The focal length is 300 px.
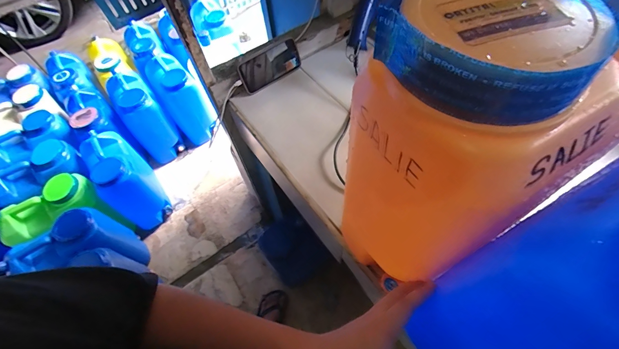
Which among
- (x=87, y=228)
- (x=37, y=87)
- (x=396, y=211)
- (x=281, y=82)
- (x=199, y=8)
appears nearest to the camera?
(x=396, y=211)

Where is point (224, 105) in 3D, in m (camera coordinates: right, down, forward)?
(-0.207, -0.167, 0.745)

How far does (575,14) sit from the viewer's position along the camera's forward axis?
16.7 cm

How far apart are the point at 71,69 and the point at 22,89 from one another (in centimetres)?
21.9

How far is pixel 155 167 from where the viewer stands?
1.66m

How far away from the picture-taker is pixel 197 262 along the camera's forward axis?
1.39 m

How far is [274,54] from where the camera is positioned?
735mm

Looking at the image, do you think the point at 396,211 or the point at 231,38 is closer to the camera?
the point at 396,211

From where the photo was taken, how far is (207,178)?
5.516 ft

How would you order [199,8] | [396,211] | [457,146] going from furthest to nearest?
[199,8], [396,211], [457,146]

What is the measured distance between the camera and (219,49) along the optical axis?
1.66 m

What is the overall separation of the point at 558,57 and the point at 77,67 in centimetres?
195.0

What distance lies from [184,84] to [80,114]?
1.454 ft

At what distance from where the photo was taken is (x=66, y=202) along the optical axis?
44.66 inches

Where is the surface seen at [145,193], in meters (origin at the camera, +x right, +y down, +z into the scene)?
(-0.693, 0.082, 1.288)

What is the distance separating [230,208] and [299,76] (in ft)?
3.12

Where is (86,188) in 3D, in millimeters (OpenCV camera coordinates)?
(-846, 54, 1154)

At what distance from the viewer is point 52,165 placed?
3.951 feet

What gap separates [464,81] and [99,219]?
1300mm

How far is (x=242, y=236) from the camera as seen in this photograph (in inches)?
56.53

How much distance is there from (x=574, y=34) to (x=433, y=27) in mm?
71

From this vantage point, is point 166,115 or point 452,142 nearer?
point 452,142

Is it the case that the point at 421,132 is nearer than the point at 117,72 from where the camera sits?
Yes
